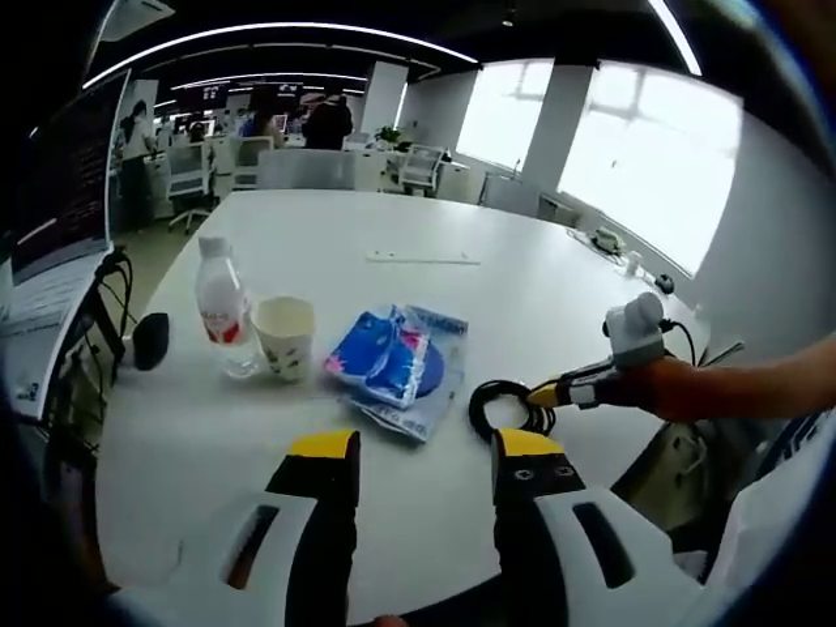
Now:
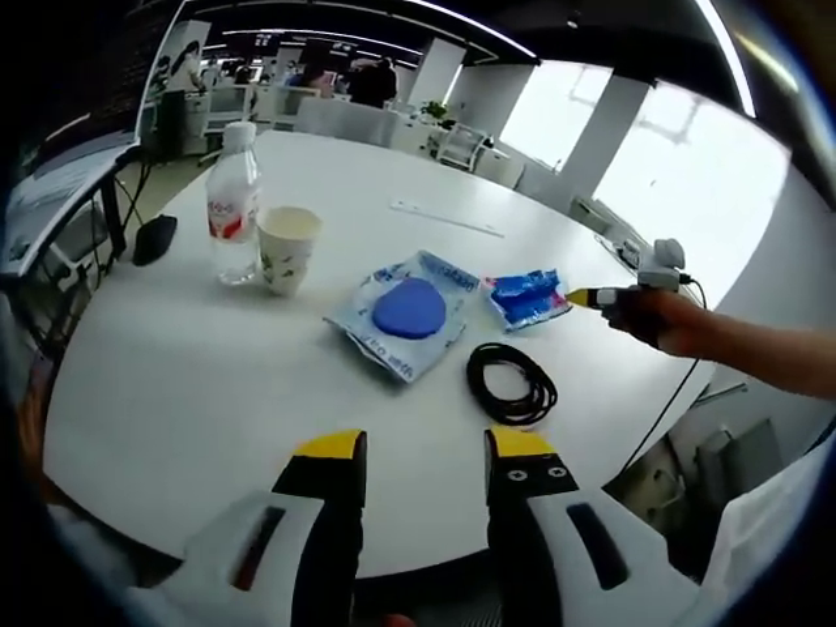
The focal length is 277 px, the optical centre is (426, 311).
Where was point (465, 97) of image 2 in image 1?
[416, 114]
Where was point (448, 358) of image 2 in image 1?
[453, 407]
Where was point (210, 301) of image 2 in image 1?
[226, 398]
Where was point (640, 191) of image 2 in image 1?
[603, 174]
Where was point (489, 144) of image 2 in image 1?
[447, 158]
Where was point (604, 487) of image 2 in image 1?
[612, 487]
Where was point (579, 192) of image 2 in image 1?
[543, 189]
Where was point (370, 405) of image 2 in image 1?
[391, 466]
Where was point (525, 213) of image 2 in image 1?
[496, 230]
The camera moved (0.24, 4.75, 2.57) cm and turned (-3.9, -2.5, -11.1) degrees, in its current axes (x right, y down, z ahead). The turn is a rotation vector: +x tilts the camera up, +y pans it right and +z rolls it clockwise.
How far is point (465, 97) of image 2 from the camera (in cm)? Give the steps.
Match in image 1: (416, 114)
Lens distortion: too large to triangulate
Depth by eye ≈ 462.3 cm
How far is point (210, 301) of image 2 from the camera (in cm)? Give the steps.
Match in image 1: (226, 398)
Lens distortion: too large to triangulate
Depth by eye ≈ 22.8 cm
